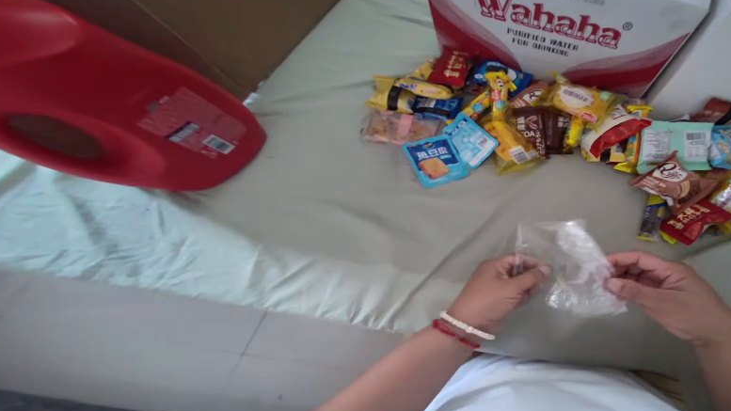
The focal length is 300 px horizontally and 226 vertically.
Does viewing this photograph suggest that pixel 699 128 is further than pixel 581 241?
Yes

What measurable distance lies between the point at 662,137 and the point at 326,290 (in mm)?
520

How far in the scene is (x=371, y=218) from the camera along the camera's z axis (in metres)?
0.442

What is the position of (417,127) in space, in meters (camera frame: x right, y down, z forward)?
(0.071, -0.152, 0.471)

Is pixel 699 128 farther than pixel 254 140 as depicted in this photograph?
No

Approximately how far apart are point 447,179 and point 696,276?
341 mm

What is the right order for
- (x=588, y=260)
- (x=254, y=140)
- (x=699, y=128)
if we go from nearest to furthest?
(x=588, y=260)
(x=699, y=128)
(x=254, y=140)

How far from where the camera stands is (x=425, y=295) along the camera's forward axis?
0.380 meters

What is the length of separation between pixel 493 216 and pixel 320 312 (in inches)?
10.24

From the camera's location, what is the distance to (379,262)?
1.359 ft

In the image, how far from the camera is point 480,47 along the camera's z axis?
1.459 feet

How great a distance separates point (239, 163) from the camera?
535mm

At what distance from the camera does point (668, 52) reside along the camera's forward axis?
0.882 feet

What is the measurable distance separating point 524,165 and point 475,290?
24.4cm

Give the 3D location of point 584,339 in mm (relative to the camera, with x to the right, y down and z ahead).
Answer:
(234, 213, 275)

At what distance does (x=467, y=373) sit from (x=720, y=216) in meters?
0.428

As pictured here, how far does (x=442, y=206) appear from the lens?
0.416 meters

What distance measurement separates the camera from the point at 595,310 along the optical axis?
0.734 feet

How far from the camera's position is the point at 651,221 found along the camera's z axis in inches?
11.20

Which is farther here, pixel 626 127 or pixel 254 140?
pixel 254 140

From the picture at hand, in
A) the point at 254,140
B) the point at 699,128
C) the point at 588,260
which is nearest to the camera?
the point at 588,260

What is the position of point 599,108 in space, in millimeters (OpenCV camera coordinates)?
(275, -174, 311)

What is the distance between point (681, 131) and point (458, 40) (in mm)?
374
